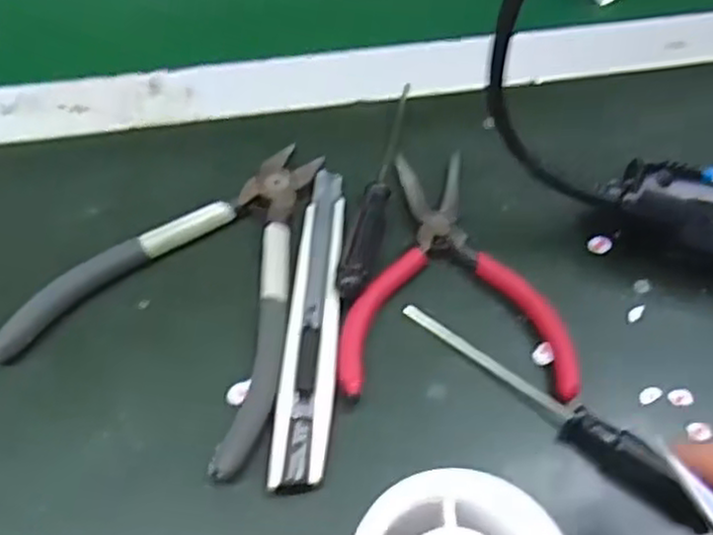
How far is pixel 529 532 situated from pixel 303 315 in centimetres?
12.7

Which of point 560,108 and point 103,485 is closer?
point 103,485

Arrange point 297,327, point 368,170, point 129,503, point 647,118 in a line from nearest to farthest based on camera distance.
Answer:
point 129,503 < point 297,327 < point 368,170 < point 647,118

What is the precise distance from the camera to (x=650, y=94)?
38.2cm

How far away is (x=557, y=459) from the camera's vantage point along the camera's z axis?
279 millimetres

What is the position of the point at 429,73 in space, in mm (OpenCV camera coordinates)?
(37, -99, 381)

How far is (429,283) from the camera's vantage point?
1.018 feet

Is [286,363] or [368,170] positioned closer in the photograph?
[286,363]

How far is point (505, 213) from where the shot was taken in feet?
1.105

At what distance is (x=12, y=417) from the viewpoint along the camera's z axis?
0.268m

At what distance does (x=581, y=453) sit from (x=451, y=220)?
0.357ft

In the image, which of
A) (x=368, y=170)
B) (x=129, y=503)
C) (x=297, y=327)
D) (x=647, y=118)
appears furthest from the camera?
(x=647, y=118)

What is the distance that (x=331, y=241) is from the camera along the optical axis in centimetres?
31.6

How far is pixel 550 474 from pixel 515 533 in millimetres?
83

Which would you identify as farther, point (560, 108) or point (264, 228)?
point (560, 108)

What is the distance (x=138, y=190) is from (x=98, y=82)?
0.263ft

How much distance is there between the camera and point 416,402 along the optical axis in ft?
0.941

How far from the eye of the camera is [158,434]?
0.271m

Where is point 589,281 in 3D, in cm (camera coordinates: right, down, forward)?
(10.1, 0.6, 32.2)

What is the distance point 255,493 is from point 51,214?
0.147 metres

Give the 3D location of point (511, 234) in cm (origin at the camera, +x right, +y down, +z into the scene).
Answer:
(6.9, -1.5, 33.3)

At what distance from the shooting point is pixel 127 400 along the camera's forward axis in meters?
0.277

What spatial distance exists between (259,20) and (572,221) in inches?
19.41
